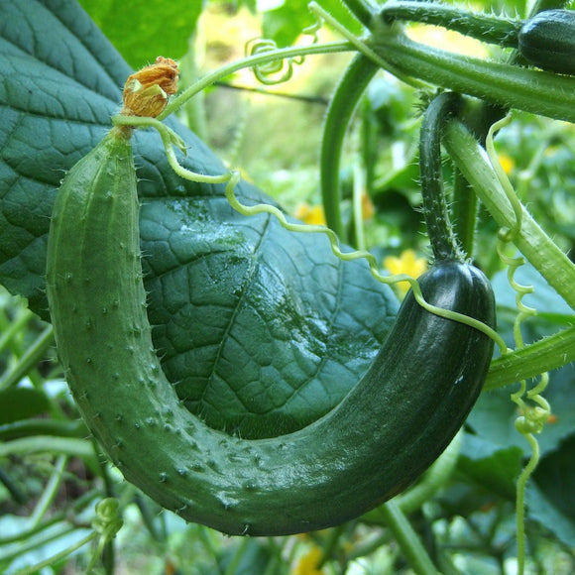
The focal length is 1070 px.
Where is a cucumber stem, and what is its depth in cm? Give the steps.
Location: (337, 135)
Edges: (327, 224), (355, 56)
Span in the image = sqrt((355 - 327)^2 + (224 - 56)^2) = 170 px
True span ≈ 6.8 cm
Depth = focal length * true span / span in the image = 1070 * 6.8 / 170 = 42.8 cm
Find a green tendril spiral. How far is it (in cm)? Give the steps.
Location: (293, 226)
Edges: (115, 116), (505, 345)
Span in the image = sqrt((505 - 115)^2 + (345 - 116)^2) = 452 px
True span ≈ 14.4 cm
Depth = focal length * true span / span in the image = 1070 * 14.4 / 452 = 34.1 cm
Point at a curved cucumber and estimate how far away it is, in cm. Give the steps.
Location: (222, 461)
Edges: (48, 294), (436, 453)
Span in the image = sqrt((436 - 48)^2 + (453 - 294)^2) = 419 px
True span ≈ 12.8 cm
Depth = focal length * true span / span in the image = 1070 * 12.8 / 419 = 32.7 cm
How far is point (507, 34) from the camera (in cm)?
34.9
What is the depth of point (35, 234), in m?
0.36
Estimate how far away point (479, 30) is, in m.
0.35
